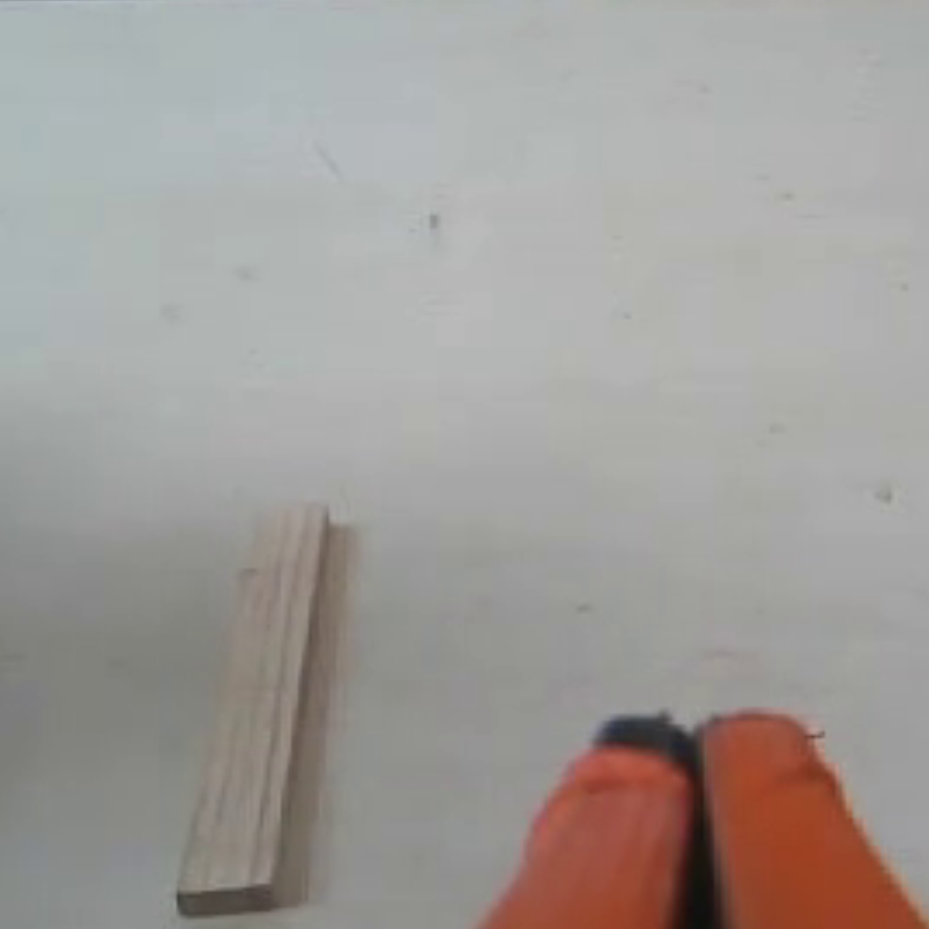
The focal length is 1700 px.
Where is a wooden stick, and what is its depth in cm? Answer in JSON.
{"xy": [265, 767], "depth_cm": 33.5}
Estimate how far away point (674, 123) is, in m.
0.578
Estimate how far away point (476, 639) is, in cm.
38.0
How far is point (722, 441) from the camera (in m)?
0.435
